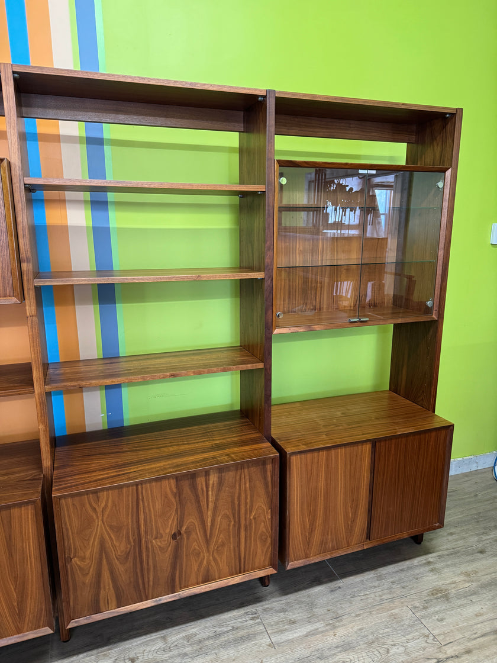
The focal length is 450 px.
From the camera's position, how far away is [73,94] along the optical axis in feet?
4.17

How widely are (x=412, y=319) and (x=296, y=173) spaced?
0.66 m

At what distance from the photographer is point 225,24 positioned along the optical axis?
1.47m

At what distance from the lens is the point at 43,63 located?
1320 mm

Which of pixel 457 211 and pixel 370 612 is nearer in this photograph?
pixel 370 612

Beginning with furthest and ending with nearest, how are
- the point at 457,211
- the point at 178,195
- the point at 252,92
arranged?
the point at 457,211
the point at 178,195
the point at 252,92

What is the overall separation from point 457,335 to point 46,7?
78.1 inches

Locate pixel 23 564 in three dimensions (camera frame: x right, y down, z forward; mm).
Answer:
(-596, 618, 1198)

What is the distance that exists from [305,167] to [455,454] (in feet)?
5.40

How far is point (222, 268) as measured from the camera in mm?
1581

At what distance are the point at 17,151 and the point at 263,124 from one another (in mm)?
663

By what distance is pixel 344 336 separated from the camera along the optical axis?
1864 millimetres

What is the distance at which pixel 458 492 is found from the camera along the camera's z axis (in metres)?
2.09

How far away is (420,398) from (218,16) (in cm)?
152

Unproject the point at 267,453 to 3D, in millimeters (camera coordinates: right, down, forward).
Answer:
(58, 376, 1397)

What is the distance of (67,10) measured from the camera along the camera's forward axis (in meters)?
1.31

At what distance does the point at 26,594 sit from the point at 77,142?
1302 millimetres

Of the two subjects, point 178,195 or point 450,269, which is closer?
point 178,195

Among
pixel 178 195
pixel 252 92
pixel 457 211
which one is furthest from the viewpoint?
pixel 457 211

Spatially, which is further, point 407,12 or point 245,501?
point 407,12

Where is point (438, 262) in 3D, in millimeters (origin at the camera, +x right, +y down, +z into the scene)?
(674, -244, 1599)

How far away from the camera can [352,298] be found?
5.13 ft

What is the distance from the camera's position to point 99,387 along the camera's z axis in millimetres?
1554
